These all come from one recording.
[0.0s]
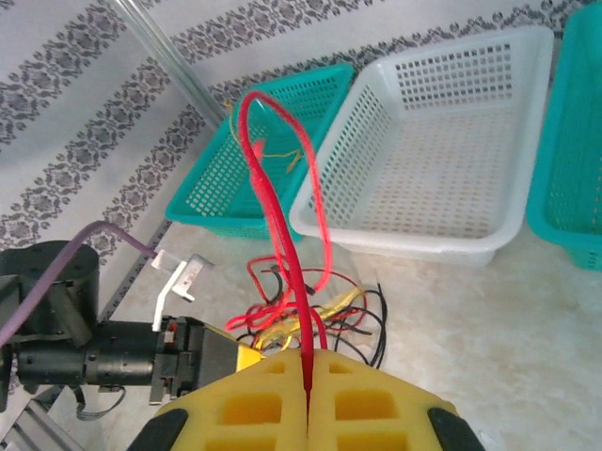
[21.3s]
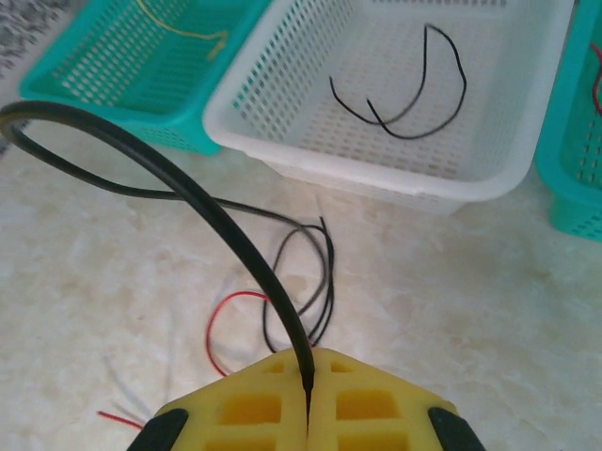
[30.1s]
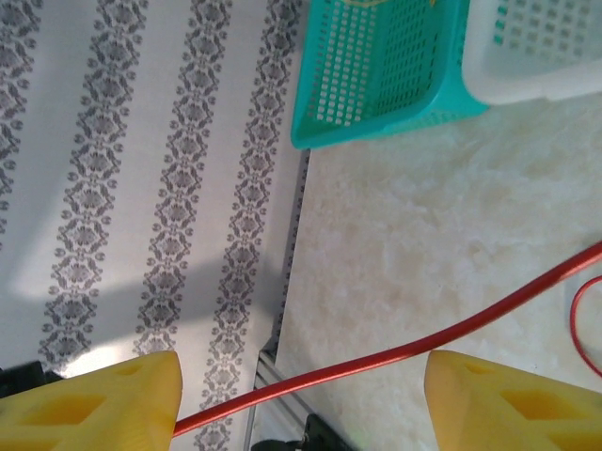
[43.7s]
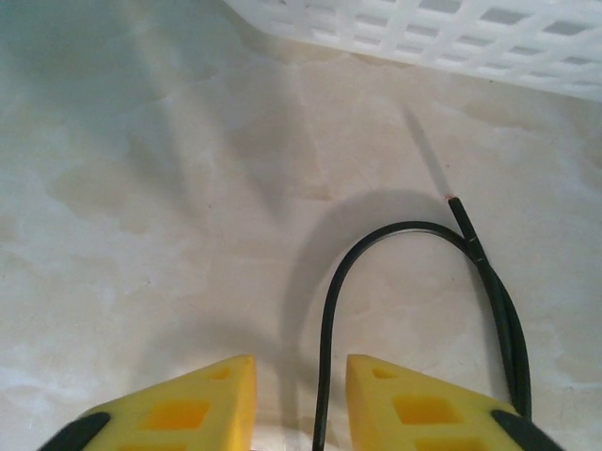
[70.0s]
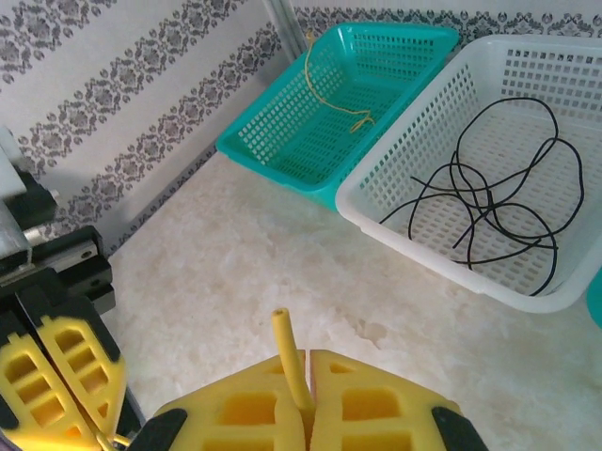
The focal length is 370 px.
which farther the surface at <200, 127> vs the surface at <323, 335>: The surface at <200, 127>.
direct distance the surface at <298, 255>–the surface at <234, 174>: 26.2 cm.
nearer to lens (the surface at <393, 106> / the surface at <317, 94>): The surface at <393, 106>.
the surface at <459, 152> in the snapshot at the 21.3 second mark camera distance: 36.4 cm.
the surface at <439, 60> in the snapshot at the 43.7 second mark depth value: 9.9 cm.
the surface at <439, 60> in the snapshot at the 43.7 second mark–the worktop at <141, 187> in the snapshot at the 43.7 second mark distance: 9.3 cm.
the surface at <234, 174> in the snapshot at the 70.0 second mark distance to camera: 73.1 cm.
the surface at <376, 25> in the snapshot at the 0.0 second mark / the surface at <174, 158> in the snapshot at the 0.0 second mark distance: 54.4 cm.
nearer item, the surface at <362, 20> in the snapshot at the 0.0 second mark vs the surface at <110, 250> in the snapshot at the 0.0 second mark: The surface at <362, 20> in the snapshot at the 0.0 second mark.
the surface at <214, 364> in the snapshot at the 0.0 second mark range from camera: 32.5 cm.
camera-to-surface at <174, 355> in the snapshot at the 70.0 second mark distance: 53.9 cm.
